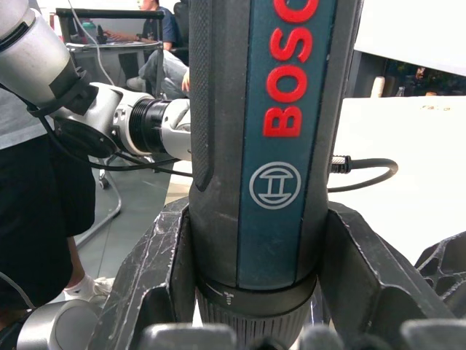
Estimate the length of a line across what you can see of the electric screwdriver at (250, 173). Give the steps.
Physical span ≈ 3.2 cm
Endpoints: (193, 173), (328, 173)
Span in the image = 328 − 193 = 135 px
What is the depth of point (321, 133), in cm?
6.2
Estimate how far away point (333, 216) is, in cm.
7.7
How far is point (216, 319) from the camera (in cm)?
8.5
